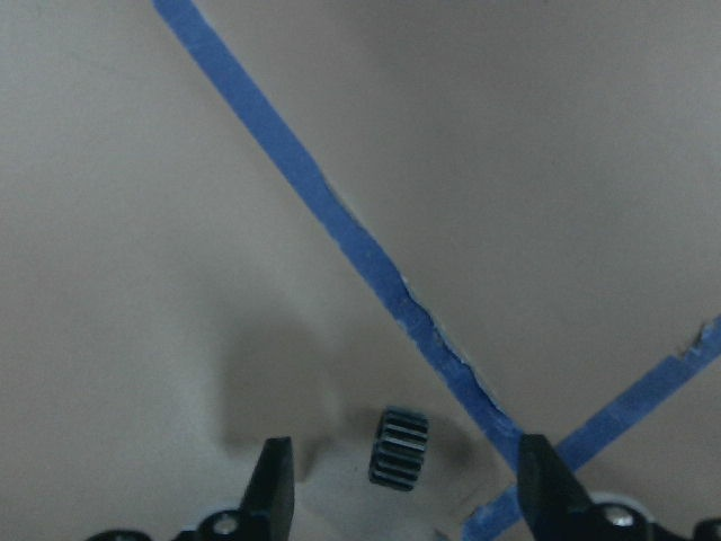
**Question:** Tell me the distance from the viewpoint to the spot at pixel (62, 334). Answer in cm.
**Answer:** 15.4cm

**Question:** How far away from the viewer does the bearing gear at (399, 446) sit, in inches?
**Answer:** 5.8in

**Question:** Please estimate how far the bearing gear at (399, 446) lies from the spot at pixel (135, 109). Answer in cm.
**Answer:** 12.4cm

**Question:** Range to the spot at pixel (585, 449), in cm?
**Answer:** 15.8cm

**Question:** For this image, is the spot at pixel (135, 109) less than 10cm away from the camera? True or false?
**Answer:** False

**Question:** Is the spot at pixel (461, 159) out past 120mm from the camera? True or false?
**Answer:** True

